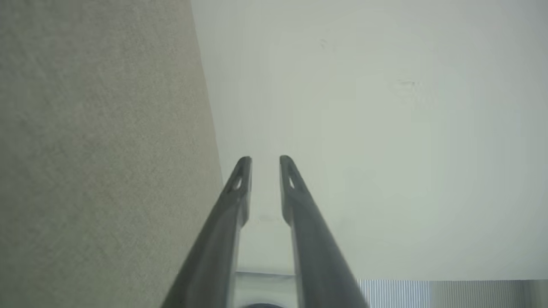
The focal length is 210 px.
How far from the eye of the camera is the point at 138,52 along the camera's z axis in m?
0.18

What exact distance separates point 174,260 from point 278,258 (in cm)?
100.2

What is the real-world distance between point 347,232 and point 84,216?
102.2 centimetres

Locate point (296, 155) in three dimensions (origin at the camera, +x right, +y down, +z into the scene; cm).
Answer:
(8.6, 3.0, 72.6)

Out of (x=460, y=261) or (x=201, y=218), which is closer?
(x=201, y=218)

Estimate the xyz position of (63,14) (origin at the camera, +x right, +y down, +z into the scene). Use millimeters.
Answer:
(-123, -79, 116)

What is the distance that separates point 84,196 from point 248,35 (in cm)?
50.4

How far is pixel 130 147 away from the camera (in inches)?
6.92

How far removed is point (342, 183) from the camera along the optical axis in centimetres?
79.0

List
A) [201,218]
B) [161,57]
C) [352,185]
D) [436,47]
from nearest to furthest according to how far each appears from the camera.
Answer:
[161,57] < [201,218] < [436,47] < [352,185]

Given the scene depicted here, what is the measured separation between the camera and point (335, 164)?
74.1cm

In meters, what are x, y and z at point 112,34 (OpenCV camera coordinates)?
(-0.119, -0.085, 0.152)

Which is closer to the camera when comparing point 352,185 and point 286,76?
point 286,76

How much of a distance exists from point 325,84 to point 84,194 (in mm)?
564

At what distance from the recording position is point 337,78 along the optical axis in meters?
0.57

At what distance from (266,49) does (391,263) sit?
3.368ft

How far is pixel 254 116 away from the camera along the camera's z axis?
654 millimetres

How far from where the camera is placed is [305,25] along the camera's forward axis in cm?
50.4

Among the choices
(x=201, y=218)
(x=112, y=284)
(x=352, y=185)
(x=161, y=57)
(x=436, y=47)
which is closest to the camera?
(x=112, y=284)

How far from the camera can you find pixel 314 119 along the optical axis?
645mm

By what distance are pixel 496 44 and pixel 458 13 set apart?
0.14m

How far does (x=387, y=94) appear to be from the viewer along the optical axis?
58.7 cm

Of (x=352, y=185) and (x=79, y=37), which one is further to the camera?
(x=352, y=185)
